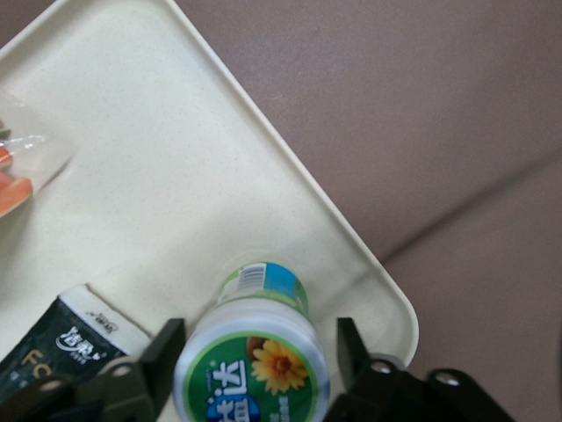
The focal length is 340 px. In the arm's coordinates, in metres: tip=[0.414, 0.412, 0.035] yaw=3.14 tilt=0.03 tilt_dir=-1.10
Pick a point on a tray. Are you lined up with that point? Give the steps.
Tray: at (182, 189)
Spot straight below the gripper: (263, 327)
Offset right in the image ≈ -0.047 m
Offset up in the image ≈ 0.063 m
Image right, in the arm's axes = (cos(yaw), sin(yaw)) = (cos(3.14), sin(3.14)) = (-1.000, 0.002)
Image up, in the arm's axes = (-sin(yaw), cos(yaw)) = (-0.002, -1.000)
Move = offset right · image right + offset up · image up = -0.047 · (-1.000, 0.002) + 0.063 · (-0.002, -1.000) = (0.047, -0.063) m
Goal = tip + move = (0.414, 0.412) + (0.047, -0.063) = (0.461, 0.349) m
Length of the move = √(0.047² + (-0.063)²) = 0.079 m
Lined up (within 0.02 m)? 0.079 ≥ 0.02, so no
